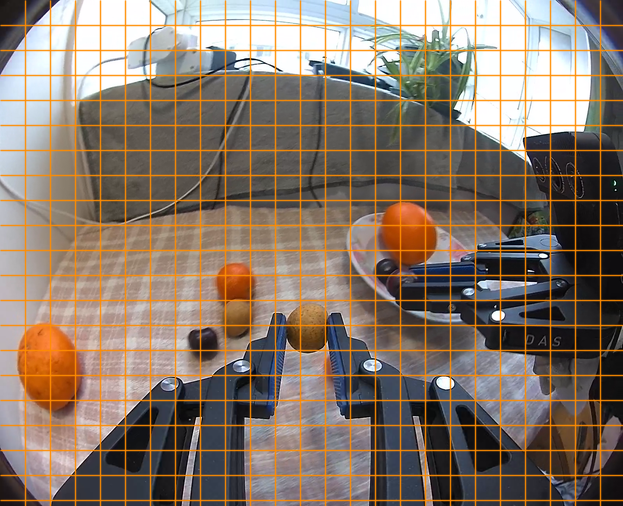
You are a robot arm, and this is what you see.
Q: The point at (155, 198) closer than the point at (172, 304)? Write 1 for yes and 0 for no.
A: 0
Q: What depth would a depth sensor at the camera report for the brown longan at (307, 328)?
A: about 11.8 centimetres
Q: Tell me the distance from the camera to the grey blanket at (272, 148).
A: about 30.4 centimetres
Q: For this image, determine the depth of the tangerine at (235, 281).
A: about 19.5 centimetres
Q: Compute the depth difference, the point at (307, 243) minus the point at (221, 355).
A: about 12.0 centimetres
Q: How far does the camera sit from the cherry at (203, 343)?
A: about 15.9 centimetres
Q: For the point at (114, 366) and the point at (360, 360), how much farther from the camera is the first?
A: about 4.8 centimetres
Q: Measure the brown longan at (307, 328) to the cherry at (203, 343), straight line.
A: about 9.3 centimetres
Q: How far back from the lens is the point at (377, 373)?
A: about 7.4 centimetres
